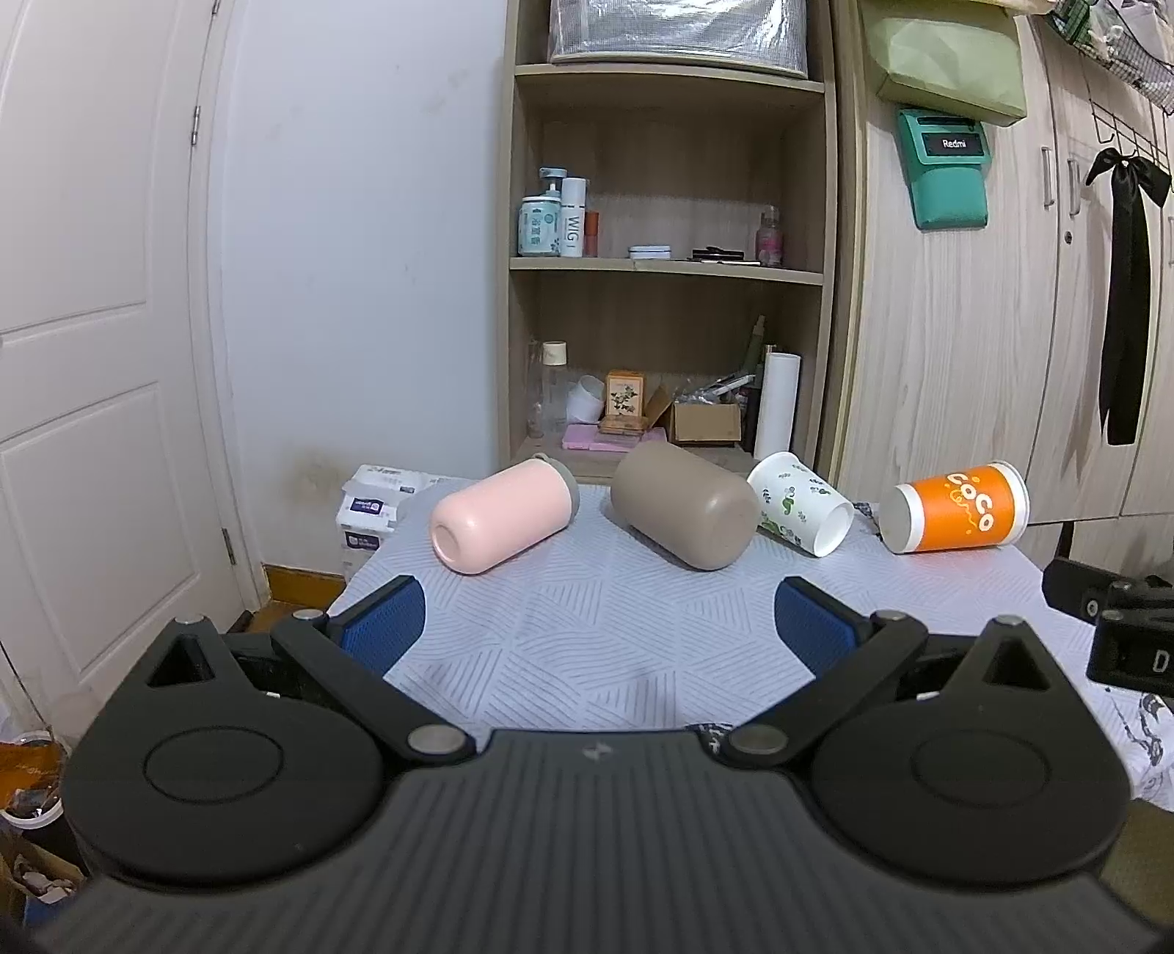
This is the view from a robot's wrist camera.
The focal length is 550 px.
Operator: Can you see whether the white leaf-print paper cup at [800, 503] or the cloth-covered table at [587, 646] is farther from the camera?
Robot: white leaf-print paper cup
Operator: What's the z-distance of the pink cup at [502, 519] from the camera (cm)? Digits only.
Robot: 37
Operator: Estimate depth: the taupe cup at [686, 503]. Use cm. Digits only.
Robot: 37
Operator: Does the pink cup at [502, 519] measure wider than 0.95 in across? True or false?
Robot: True
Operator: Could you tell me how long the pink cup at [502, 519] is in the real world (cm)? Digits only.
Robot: 12
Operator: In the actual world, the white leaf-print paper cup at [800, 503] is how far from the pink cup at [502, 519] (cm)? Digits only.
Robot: 23
